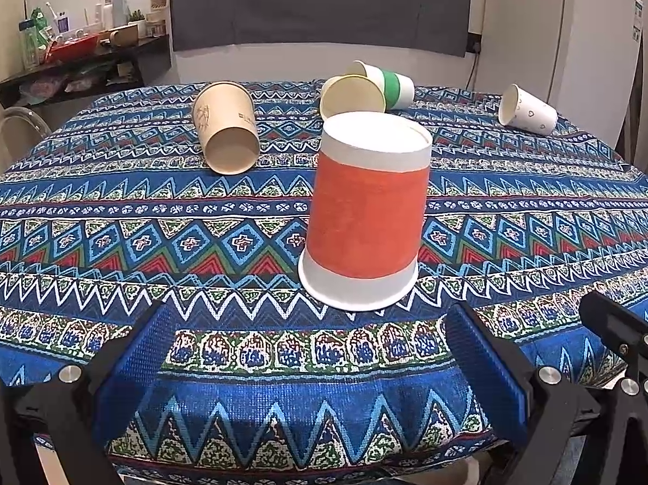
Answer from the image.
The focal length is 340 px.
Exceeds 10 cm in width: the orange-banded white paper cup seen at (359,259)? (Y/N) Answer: N
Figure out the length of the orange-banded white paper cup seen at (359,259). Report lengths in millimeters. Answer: 107 mm, roughly.
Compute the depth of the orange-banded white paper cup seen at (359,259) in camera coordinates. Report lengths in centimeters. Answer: It's 16.3 cm away.
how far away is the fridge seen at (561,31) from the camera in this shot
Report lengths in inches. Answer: It's 27.2 in away.
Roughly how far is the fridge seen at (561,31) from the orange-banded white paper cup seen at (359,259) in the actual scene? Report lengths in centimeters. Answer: approx 108.8 cm
